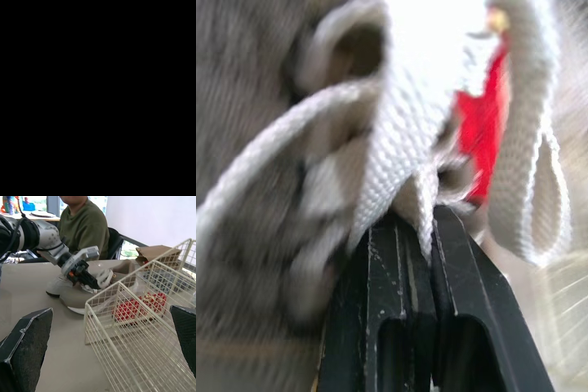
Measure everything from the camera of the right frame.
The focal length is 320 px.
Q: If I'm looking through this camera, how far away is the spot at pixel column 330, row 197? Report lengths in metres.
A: The camera is 0.075m from the spot at pixel column 330, row 197.
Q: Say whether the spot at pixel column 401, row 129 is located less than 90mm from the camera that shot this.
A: yes
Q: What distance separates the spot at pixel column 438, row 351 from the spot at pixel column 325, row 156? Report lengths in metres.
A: roughly 0.048m
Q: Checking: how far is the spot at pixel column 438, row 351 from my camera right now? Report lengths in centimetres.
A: I'd estimate 6.1cm.
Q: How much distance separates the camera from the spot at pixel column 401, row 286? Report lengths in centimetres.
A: It's 6.1cm away.
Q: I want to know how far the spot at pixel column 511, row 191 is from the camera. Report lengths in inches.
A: Somewhere near 3.0in.
